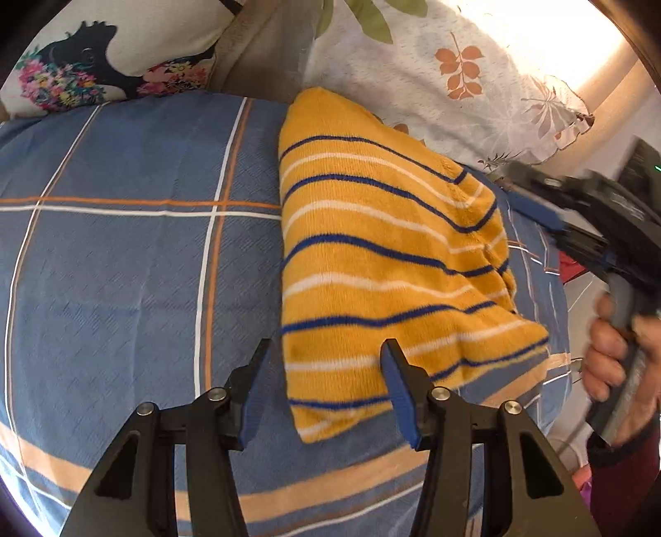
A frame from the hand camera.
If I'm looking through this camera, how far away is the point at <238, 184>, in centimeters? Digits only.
18.3
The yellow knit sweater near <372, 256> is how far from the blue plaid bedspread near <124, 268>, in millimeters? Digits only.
163
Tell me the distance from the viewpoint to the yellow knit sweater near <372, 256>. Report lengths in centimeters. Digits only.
14.1
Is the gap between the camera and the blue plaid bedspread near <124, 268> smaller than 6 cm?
no
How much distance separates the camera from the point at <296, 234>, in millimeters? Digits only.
144
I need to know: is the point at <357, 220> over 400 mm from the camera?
no
